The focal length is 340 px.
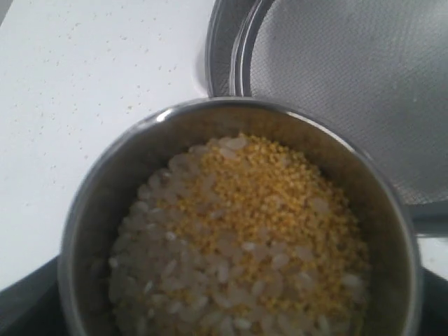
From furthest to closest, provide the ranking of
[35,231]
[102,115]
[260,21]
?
[35,231] → [102,115] → [260,21]

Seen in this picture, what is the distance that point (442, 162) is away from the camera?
19.4cm

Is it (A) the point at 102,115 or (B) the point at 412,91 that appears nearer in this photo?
(B) the point at 412,91

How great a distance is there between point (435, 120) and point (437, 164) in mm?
25

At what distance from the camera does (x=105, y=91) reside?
1.106 feet

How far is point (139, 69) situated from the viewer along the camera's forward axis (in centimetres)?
31.9

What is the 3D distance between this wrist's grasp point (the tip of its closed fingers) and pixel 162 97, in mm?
208

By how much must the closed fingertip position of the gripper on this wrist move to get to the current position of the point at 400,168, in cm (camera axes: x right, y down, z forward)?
(10.2, -2.2, 8.5)

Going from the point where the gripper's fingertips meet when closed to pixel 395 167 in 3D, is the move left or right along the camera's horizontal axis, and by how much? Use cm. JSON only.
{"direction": "right", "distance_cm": 10.0}

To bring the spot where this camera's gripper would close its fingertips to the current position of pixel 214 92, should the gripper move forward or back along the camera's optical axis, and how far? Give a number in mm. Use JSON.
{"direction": "forward", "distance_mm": 86}

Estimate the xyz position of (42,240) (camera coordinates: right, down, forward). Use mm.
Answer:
(-190, 92, 366)

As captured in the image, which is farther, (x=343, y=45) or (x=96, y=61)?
(x=96, y=61)

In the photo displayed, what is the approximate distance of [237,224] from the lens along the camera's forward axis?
81 millimetres

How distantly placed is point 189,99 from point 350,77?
12.8 centimetres

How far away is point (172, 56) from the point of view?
302 millimetres

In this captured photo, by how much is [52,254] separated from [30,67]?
21.1 centimetres

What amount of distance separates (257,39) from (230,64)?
38 millimetres

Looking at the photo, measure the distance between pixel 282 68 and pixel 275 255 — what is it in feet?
0.623

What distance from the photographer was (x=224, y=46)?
0.734ft

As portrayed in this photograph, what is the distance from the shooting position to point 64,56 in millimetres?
372

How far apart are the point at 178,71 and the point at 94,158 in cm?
12.2

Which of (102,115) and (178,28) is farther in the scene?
(102,115)

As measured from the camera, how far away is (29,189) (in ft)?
1.261

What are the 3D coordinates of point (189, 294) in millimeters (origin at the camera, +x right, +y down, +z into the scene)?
(-7, 30, 73)

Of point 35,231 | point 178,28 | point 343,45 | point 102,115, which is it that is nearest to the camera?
point 343,45

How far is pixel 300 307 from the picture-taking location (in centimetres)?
6.8

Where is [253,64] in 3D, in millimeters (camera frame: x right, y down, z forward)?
(22, -65, 252)
